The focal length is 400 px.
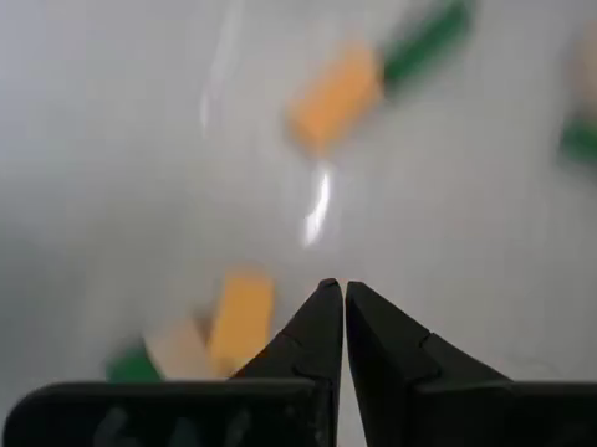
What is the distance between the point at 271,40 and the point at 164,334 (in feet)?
0.614

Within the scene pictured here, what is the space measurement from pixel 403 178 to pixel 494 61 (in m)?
0.098

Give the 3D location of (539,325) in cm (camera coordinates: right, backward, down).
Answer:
(16.5, -27.0, 7.0)

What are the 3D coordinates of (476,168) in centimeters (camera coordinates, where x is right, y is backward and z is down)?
(11.7, -26.0, -3.6)

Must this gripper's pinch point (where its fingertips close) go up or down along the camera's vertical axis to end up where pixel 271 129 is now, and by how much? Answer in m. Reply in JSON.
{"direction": "up", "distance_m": 0.077}

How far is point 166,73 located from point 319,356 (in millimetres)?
217

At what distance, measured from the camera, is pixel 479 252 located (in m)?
0.262

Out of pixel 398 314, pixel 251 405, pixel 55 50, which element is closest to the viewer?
pixel 251 405

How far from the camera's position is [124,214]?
0.773 ft

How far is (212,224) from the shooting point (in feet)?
0.793

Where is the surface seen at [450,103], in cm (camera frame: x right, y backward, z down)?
(9.8, -25.6, -7.7)

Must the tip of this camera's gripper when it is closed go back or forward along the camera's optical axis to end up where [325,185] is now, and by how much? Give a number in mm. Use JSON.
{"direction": "forward", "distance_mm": 140}

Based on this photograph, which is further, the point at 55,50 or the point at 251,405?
the point at 55,50

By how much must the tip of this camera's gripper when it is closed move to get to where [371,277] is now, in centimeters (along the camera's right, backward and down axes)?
(3.3, -14.5, 1.4)

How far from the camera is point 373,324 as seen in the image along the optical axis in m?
0.078

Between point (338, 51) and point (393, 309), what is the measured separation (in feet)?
0.666

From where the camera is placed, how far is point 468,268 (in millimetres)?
262

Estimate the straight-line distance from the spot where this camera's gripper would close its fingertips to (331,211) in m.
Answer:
0.144

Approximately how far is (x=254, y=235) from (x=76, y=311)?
11.2cm

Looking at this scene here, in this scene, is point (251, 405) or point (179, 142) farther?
point (179, 142)

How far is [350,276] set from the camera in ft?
0.829

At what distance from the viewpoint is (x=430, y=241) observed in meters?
0.258

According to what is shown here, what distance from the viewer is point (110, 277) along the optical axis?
23.6cm

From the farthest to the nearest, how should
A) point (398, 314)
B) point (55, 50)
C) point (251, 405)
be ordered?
point (55, 50) → point (398, 314) → point (251, 405)

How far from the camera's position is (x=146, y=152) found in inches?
9.28

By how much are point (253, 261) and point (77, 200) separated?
106mm

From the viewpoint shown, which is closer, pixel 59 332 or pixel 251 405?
pixel 251 405
